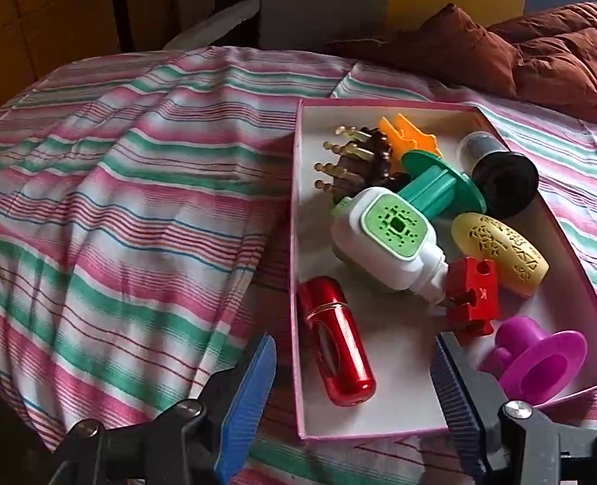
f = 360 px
i need the depth for the red block located at 472,296
(Unit: inches) Just the number.
Answer:
7.1
How far back from the lens is point 412,218? (Unit: inches) Just the number.
Answer:
7.9
Assess if the pink box located at 583,296 is at a larger distance from the camera than point 84,150.
Answer:
No.
Camera distance of point 83,188? (Unit: inches) Just the number.
Answer:
11.5
Which is at a greater distance from the camera, point 269,57 or point 474,245?
Answer:
point 269,57
